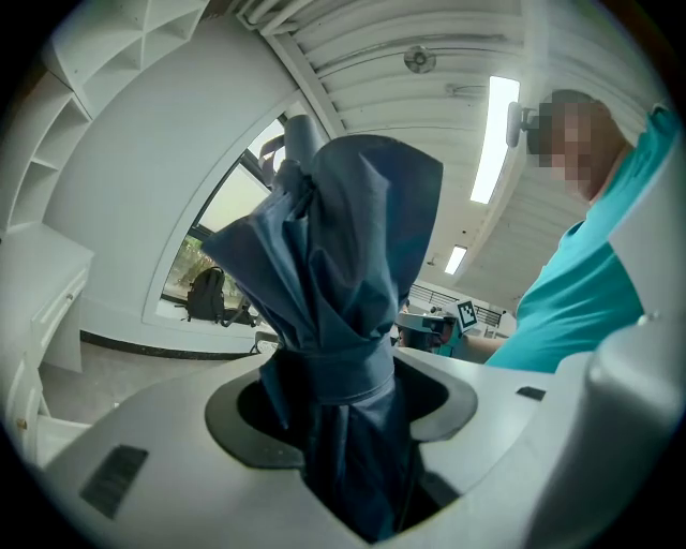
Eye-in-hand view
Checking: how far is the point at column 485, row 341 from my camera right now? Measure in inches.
11.1 in.
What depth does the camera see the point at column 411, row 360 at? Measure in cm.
8.1 cm.
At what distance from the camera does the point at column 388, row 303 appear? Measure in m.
0.070 m.
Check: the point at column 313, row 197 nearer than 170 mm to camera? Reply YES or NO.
YES.
